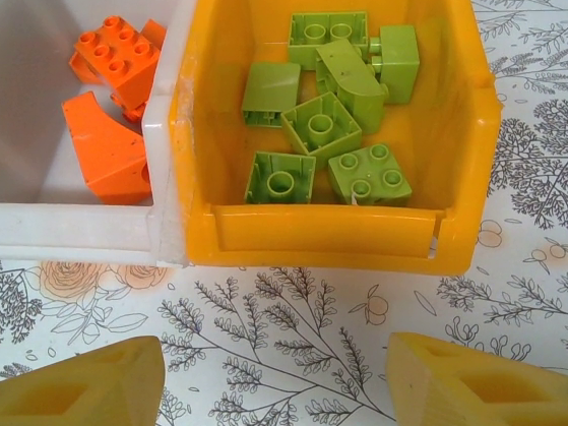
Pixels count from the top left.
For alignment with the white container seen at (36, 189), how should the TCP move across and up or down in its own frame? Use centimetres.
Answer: In the tool frame, pointing the fingers straight at the white container seen at (36, 189) calls for a shift of 14.1 cm left and 2.2 cm down.
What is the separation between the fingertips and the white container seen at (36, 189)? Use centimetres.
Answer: The white container seen at (36, 189) is located 20.7 cm from the end effector's fingertips.
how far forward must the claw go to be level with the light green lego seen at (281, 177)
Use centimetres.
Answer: The axial distance from the jaws to the light green lego seen at (281, 177) is 11.3 cm.
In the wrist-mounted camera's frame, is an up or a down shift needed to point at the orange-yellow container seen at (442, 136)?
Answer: Seen from the hand camera, aiming at the orange-yellow container seen at (442, 136) calls for a shift up.
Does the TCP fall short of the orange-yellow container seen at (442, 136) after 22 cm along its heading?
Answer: No.
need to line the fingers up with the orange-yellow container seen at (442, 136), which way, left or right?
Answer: With respect to the fingers, the orange-yellow container seen at (442, 136) is located on the right.
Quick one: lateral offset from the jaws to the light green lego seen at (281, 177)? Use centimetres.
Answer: Compared with the fingertips, the light green lego seen at (281, 177) sits off to the side by 0.5 cm right.
